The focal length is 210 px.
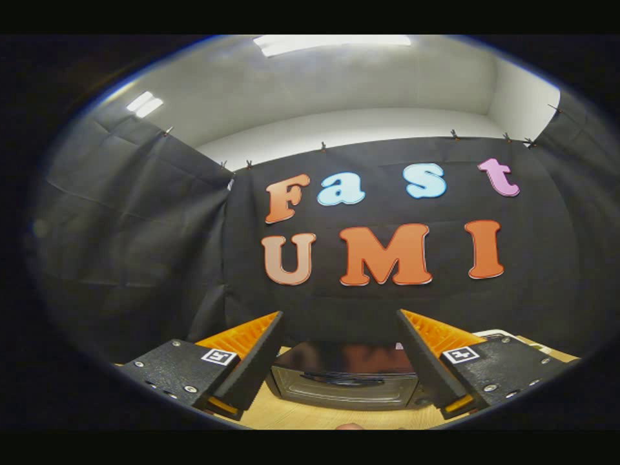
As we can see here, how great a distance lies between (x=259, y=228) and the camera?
117.5 centimetres

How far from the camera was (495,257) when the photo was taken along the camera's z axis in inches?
24.50

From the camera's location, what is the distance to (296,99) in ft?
5.65

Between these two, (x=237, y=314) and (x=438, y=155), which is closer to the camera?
(x=438, y=155)

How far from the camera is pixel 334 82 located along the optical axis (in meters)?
1.50

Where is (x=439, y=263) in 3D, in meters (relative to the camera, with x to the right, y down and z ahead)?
(0.520, 0.144, 0.733)

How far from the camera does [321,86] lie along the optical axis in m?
1.55

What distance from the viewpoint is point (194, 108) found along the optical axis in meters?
1.67

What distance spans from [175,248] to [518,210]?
174.5 centimetres

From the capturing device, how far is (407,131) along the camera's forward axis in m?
1.53

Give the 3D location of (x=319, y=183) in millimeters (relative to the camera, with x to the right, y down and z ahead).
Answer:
(43, -290, 1072)

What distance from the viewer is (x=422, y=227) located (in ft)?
2.61

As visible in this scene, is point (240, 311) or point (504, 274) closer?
point (504, 274)

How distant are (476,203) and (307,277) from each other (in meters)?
0.88

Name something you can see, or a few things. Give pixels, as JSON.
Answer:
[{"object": "black cloth wall", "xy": [569, 271]}]

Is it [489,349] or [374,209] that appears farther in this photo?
[374,209]

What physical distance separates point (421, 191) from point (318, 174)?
1.753 ft

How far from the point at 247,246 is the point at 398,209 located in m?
0.85
